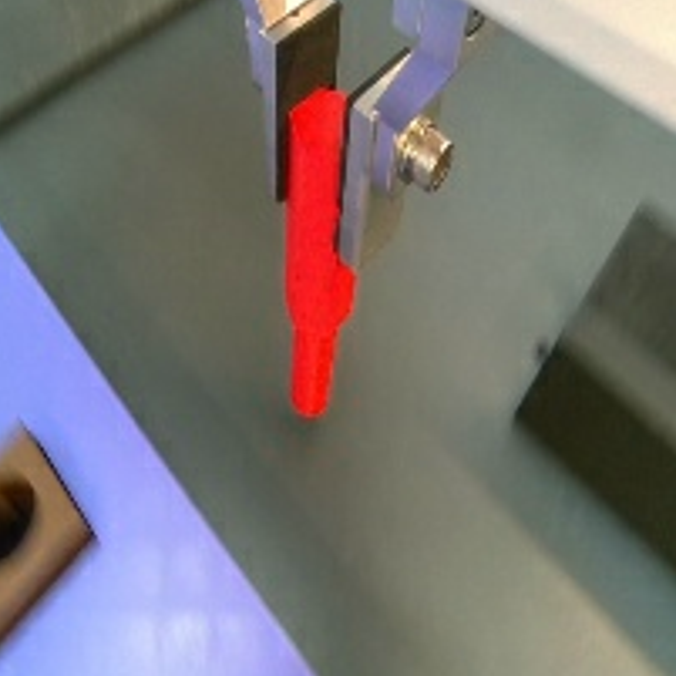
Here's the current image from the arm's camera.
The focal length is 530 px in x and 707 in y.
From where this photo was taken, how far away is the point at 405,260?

25.8 cm

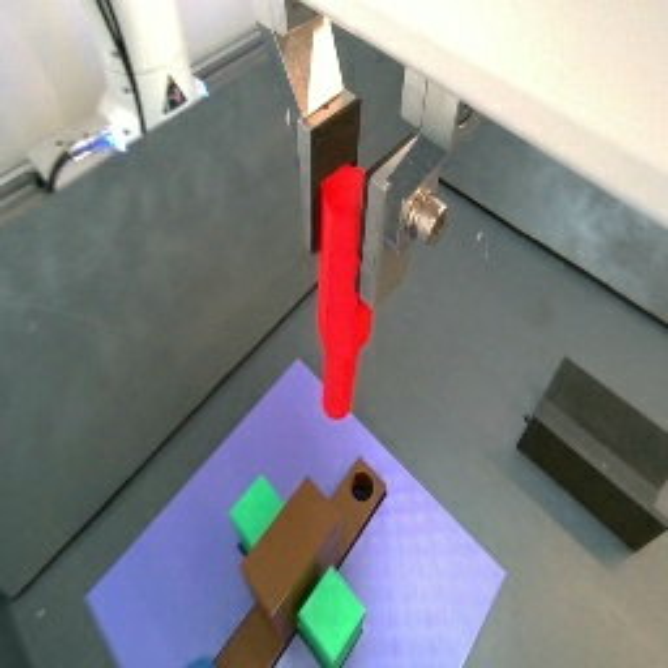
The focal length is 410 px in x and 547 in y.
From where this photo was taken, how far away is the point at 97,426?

39.0 cm

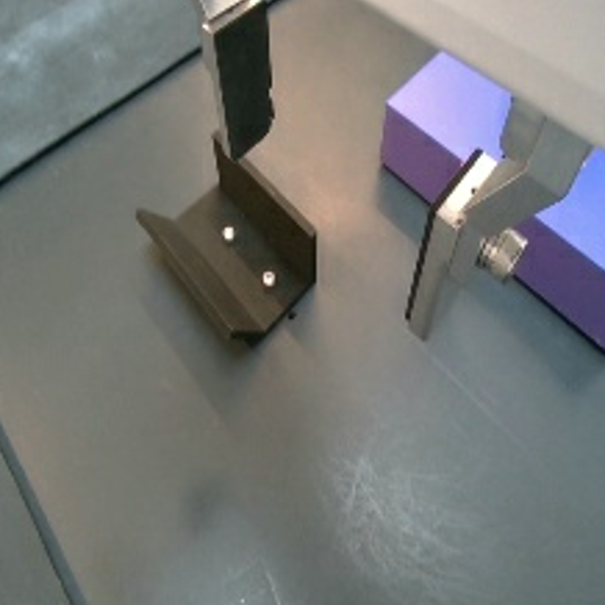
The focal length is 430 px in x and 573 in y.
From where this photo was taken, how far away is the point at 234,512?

28.0 cm

